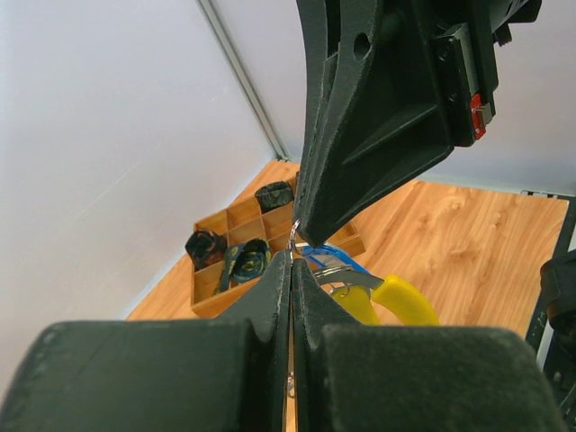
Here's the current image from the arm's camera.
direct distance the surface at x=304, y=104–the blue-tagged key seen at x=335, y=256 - 0.755 meters
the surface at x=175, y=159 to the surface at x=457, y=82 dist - 0.768 meters
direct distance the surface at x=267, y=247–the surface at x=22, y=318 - 0.481 meters
